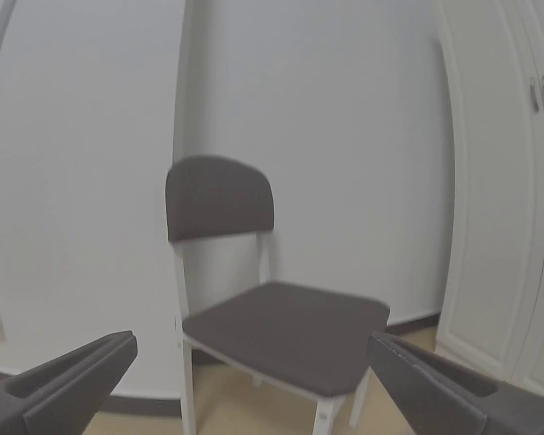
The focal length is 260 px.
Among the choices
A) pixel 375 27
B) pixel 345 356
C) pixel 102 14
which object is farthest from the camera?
pixel 375 27

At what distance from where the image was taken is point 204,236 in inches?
22.32

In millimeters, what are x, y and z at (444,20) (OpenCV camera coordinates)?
(781, -850, 823)

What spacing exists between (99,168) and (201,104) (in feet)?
1.502

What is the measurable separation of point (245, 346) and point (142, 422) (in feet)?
1.859

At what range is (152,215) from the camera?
59.6cm

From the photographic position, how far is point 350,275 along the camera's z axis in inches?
42.09

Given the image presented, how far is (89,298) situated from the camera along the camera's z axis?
571 mm

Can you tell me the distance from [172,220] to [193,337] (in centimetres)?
24.7

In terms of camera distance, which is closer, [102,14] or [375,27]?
[102,14]

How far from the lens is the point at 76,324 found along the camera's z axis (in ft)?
1.853

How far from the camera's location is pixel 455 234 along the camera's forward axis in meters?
0.931

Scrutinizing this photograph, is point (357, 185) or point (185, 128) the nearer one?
point (185, 128)

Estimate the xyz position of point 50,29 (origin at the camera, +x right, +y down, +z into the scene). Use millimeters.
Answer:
(-626, -543, 456)

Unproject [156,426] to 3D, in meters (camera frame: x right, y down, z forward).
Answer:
(-0.338, 0.649, 0.601)

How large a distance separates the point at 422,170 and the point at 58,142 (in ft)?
4.617

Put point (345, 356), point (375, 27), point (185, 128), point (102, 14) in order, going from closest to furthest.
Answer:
1. point (345, 356)
2. point (102, 14)
3. point (185, 128)
4. point (375, 27)

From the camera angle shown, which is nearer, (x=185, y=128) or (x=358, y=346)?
(x=358, y=346)

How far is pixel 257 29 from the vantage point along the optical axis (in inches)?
34.40

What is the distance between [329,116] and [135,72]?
0.730 meters

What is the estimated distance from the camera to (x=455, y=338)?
2.907ft

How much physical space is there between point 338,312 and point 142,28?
2.915 feet

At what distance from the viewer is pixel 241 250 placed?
0.943 meters
